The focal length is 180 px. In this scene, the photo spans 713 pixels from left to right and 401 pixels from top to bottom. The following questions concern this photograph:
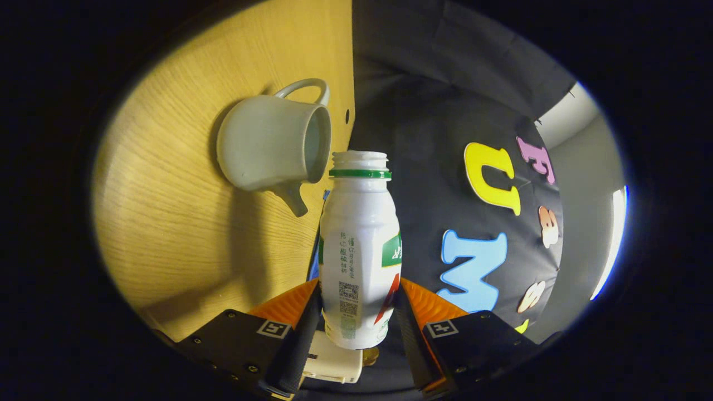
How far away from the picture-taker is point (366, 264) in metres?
0.091

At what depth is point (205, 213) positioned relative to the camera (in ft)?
0.344

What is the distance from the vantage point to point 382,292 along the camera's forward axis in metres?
0.099

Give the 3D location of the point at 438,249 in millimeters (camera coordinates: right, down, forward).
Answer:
(244, 154, 485)

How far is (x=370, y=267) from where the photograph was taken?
9.2 centimetres

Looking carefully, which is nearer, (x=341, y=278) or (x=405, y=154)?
(x=341, y=278)

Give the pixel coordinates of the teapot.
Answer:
[270,146]

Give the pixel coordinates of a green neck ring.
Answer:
[360,174]

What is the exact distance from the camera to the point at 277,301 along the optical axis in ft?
0.303

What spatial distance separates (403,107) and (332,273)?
76.9 centimetres

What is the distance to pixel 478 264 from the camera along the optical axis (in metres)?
0.456

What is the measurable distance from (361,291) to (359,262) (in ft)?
0.077

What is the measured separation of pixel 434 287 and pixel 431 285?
0.50 inches

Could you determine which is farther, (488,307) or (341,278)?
(488,307)

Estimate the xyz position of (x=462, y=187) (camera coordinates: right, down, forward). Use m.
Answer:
(0.367, -0.070, 0.551)

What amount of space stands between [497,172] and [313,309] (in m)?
0.828

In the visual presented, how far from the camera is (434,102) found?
63.1 cm

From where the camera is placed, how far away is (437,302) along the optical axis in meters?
0.090

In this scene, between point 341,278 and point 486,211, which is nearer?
point 341,278
